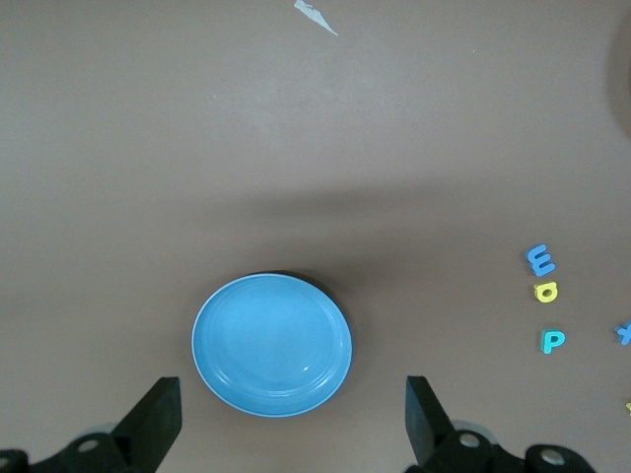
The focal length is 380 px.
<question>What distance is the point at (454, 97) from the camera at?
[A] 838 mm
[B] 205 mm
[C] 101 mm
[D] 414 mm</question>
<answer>D</answer>
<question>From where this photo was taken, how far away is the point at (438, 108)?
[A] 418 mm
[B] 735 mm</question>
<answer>A</answer>
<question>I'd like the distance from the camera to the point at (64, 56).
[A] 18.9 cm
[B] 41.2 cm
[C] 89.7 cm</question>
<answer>B</answer>
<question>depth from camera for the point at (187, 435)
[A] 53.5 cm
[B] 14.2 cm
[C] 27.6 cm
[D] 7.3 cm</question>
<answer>A</answer>
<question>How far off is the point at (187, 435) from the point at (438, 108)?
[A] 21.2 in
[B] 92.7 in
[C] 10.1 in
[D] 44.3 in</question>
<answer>A</answer>
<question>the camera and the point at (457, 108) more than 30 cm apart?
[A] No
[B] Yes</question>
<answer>B</answer>
